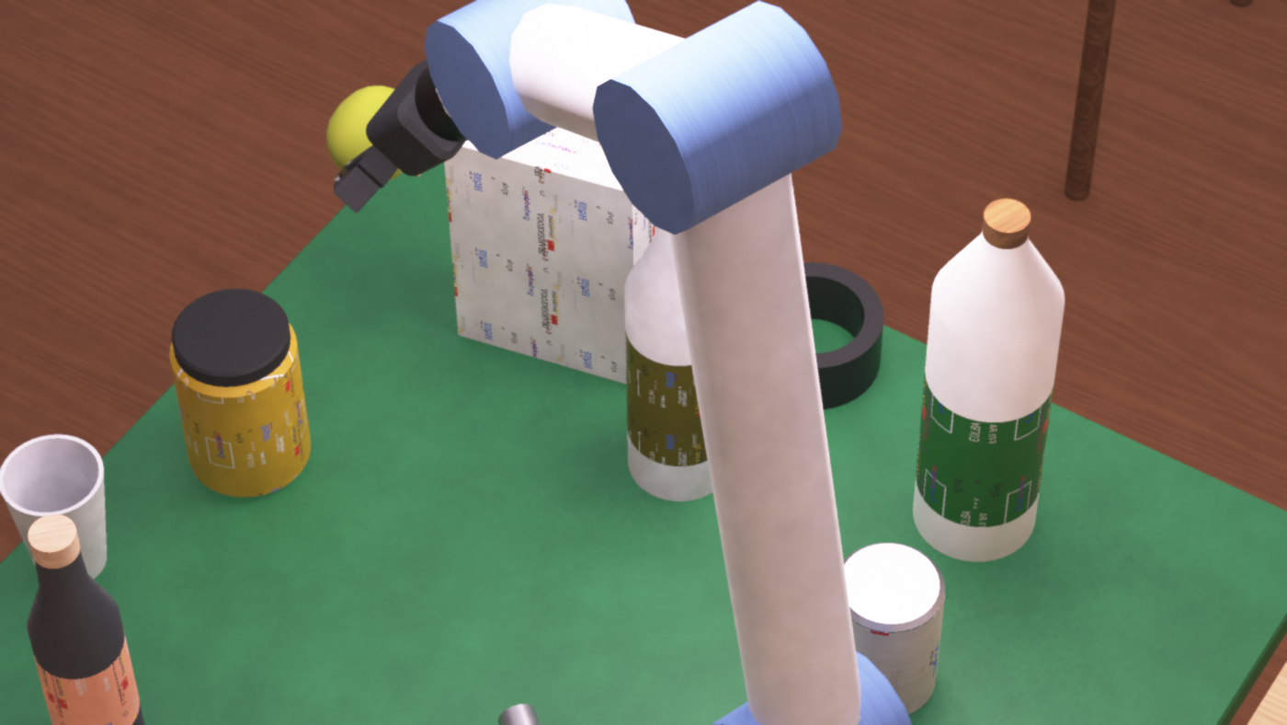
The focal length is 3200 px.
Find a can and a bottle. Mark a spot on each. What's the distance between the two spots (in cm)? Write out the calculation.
Can: pixel (897, 615), depth ≈ 210.7 cm
Bottle: pixel (987, 391), depth ≈ 213.2 cm
Offset across the image ≈ 16.0 cm
Depth offset = 213.2 − 210.7 = 2.5 cm
Straight-line distance = √(offset across the image² + depth offset²) = √(16.0² + 2.5²) = 16.2 cm
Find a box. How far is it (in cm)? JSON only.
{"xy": [544, 251], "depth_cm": 230.6}
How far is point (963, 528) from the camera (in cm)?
224.7
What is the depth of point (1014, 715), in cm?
218.7
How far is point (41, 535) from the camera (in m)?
2.00
